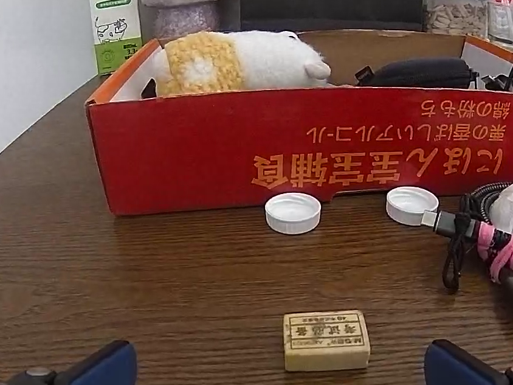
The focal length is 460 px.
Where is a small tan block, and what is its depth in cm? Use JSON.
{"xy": [323, 339], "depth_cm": 16.4}
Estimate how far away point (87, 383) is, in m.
0.10
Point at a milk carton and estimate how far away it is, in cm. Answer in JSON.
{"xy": [114, 10], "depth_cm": 57.1}
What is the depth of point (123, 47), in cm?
60.4
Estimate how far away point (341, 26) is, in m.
0.58
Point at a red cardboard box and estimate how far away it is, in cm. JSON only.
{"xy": [242, 147], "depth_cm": 24.0}
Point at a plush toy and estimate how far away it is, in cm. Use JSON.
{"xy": [205, 62], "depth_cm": 27.2}
